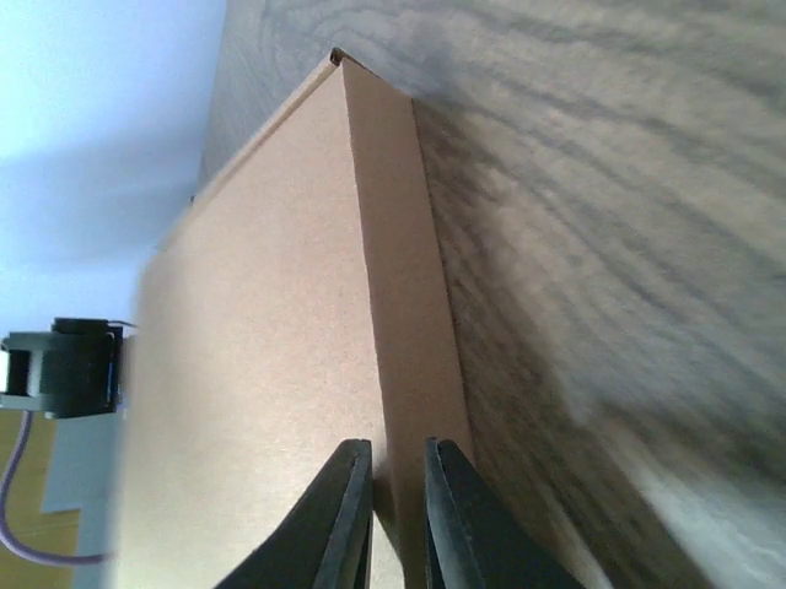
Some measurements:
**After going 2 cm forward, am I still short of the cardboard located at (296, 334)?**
yes

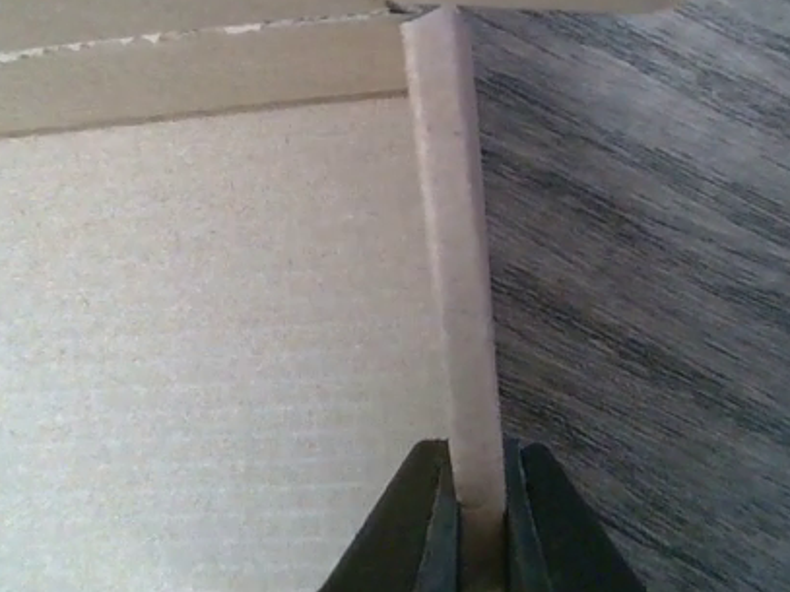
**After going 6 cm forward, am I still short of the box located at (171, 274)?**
no

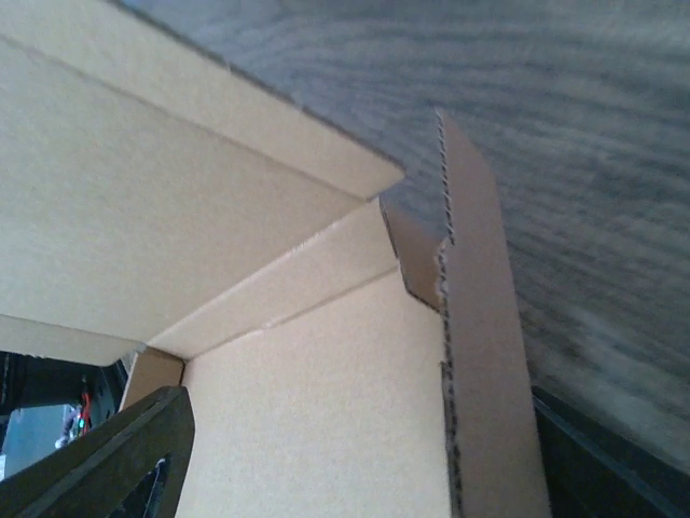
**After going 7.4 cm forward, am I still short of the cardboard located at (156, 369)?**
yes

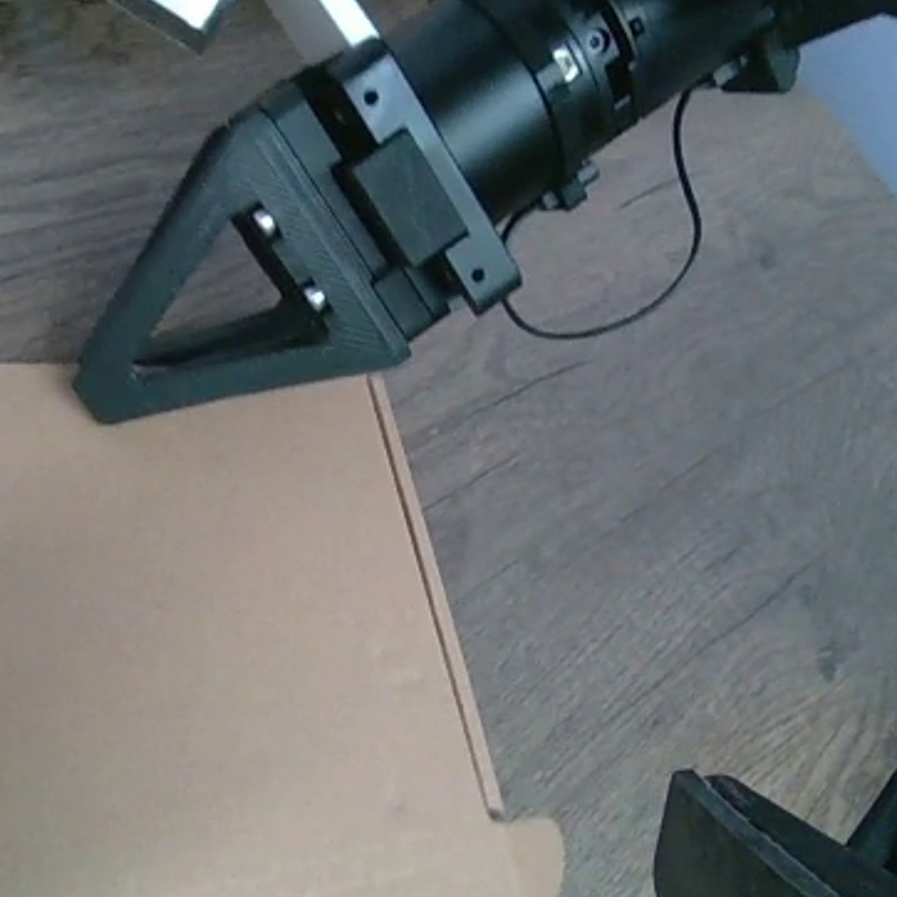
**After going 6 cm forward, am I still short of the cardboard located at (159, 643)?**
yes

